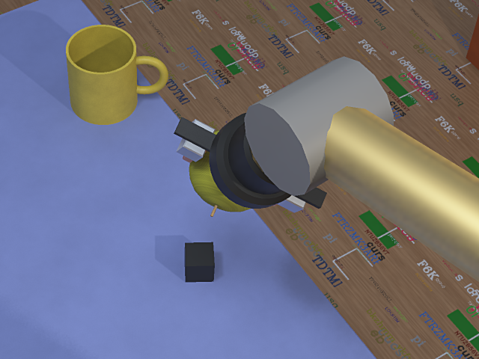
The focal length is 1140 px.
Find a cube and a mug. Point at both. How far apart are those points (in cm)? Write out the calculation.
Cube: at (199, 262), depth ~ 118.9 cm
Mug: at (111, 87), depth ~ 129.4 cm
Offset in the image plane ~ 21.7 cm
Depth offset = 129.4 - 118.9 = 10.5 cm
Distance = sqrt(offset in the image plane**2 + depth offset**2) = sqrt(21.7**2 + 10.5**2) = 24.1 cm
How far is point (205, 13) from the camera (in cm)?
248.1
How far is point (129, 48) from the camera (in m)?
1.33
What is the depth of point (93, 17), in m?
1.45
